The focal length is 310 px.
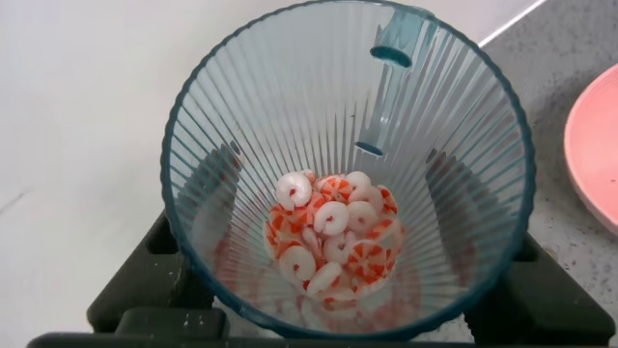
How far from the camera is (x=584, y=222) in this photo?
233 mm

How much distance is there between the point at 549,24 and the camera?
299 mm

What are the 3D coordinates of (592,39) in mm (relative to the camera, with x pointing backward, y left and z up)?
(-276, -258, 119)

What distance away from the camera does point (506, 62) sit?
307mm

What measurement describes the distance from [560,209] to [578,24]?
0.179 metres

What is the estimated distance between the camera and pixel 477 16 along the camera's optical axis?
309 mm

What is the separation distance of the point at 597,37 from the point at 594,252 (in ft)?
0.629

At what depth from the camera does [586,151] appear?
20.3 cm

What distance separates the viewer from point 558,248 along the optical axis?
0.235 metres

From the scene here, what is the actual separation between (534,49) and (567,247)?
7.40 inches

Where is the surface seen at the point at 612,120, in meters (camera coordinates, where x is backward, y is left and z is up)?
(-0.212, -0.213, 0.036)

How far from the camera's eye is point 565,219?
0.239m

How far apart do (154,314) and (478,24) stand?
37.3 centimetres

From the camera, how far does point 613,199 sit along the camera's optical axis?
20.9 cm

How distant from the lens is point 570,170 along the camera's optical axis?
0.619ft

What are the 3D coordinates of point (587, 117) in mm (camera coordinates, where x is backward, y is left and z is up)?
(-200, -185, 36)
